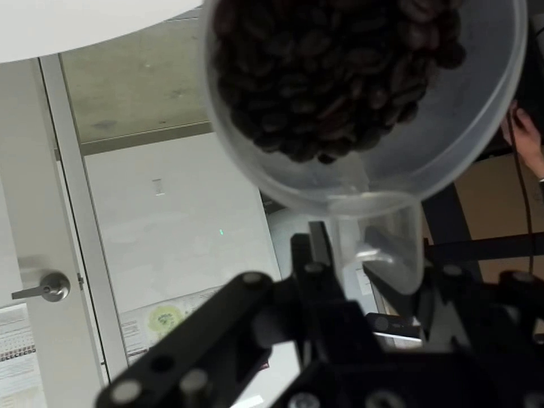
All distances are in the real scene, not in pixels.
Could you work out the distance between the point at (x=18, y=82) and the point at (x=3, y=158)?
209 mm
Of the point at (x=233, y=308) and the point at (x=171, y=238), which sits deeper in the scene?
The point at (x=171, y=238)
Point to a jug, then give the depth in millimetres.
(x=456, y=128), 136 mm
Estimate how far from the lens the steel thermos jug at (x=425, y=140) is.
I can't tell, because I don't see any steel thermos jug.
